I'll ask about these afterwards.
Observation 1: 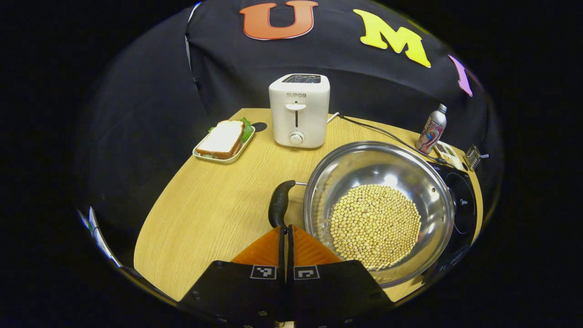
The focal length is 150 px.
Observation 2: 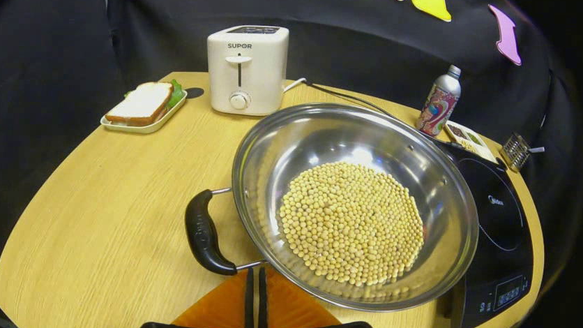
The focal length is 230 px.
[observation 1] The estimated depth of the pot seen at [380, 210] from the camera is 212 millimeters.
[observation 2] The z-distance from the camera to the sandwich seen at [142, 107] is 300 millimeters.
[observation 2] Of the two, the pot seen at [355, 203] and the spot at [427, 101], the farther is the spot at [427, 101].
